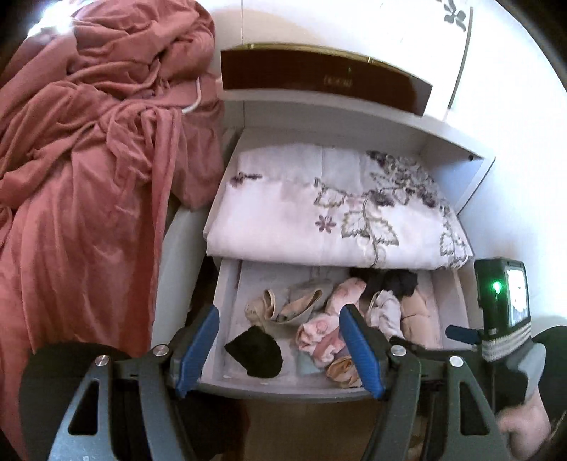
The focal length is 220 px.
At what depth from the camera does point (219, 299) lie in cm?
29.3

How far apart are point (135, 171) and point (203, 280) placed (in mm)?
269

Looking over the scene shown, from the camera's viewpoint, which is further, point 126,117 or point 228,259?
point 228,259

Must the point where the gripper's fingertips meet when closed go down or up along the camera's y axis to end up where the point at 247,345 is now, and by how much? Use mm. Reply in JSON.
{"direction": "down", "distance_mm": 98}

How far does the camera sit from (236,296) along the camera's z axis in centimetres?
36.1

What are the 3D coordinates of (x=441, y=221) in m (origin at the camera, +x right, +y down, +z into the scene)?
(0.307, -0.046, 0.329)

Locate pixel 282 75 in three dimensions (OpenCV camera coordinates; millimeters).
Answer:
(4, -197, 197)

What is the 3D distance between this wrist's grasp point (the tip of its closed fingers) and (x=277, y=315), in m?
0.163

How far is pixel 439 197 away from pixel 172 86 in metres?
0.585

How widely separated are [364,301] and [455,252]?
198 mm

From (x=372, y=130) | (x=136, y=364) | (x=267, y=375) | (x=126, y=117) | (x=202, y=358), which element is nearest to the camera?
(x=136, y=364)

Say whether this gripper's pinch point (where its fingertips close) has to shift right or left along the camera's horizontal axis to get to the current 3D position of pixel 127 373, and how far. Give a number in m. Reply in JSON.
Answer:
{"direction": "left", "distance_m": 0.058}

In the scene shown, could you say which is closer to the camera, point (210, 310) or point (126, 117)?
point (210, 310)

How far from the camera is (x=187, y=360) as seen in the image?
0.071 metres

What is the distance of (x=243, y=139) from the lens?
47.2 cm

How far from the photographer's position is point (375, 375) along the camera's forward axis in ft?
0.214

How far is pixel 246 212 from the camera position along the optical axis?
0.996ft

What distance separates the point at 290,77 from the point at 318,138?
0.303 m

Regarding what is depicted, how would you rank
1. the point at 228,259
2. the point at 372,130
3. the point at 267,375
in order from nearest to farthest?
1. the point at 267,375
2. the point at 228,259
3. the point at 372,130

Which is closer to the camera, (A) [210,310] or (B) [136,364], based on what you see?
(B) [136,364]

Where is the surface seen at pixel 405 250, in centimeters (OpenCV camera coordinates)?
(19.2, 0.8, 29.5)

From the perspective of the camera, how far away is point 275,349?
0.279 metres

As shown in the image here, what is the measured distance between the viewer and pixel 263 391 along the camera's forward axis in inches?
7.96

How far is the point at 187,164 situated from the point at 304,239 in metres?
0.199

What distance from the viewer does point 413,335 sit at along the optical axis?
0.953ft

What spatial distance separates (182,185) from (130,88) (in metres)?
0.170

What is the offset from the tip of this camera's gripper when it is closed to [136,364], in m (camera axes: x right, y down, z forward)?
(-0.056, 0.012, -0.067)
